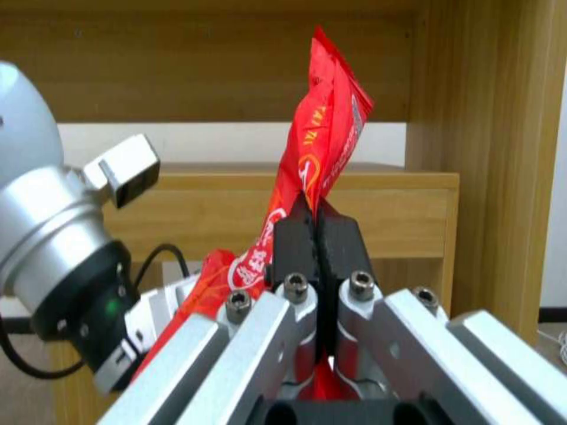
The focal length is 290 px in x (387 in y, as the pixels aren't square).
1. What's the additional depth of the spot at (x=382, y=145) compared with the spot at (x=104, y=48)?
Roughly 11.6 inches
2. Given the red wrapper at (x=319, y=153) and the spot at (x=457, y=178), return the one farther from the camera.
The spot at (x=457, y=178)
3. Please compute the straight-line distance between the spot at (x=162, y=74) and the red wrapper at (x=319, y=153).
Roughly 25.3 inches
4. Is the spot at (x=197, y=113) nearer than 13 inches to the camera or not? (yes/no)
No
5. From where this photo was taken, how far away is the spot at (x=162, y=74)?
Roughly 26.2 inches
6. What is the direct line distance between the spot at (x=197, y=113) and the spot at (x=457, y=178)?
Roughly 21.8 inches
